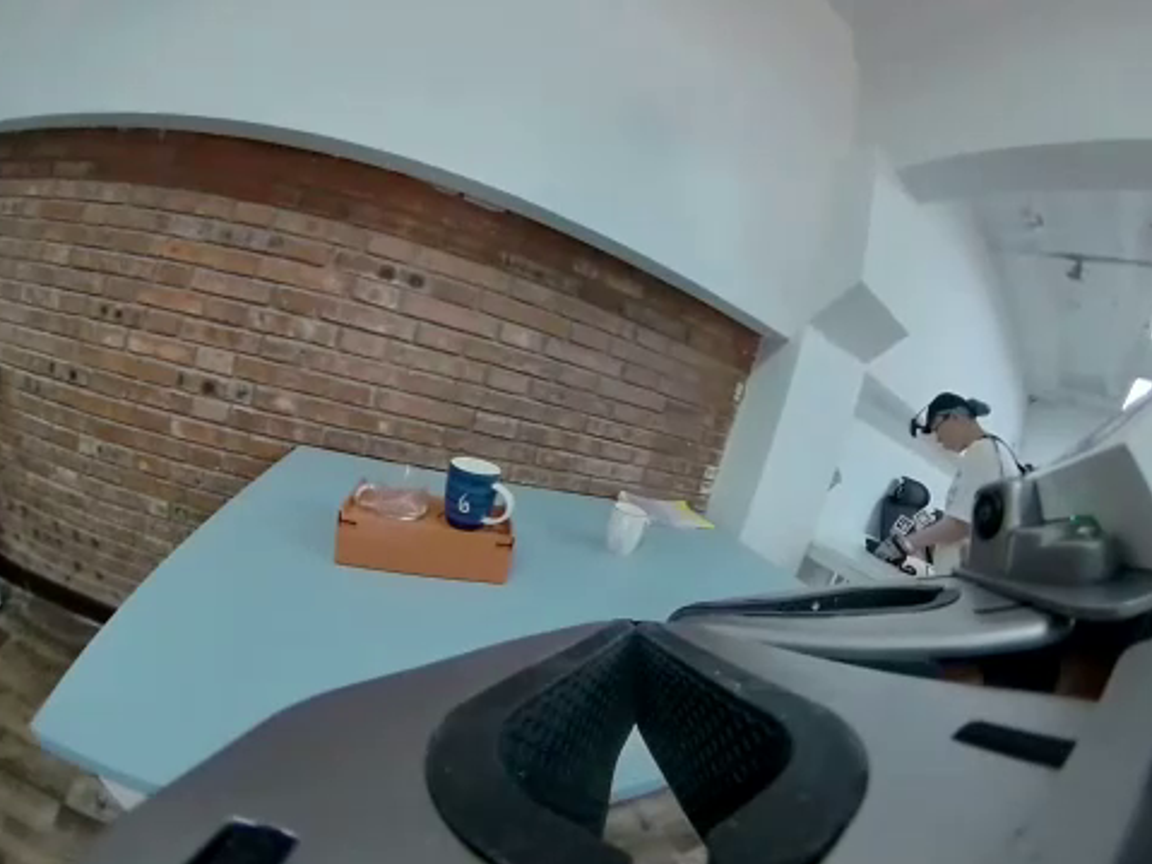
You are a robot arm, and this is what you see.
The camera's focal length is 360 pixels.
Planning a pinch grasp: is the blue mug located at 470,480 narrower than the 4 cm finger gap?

no

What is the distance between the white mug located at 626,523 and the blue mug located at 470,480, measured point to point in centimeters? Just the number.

34.0

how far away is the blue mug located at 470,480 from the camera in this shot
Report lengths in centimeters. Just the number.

46.6

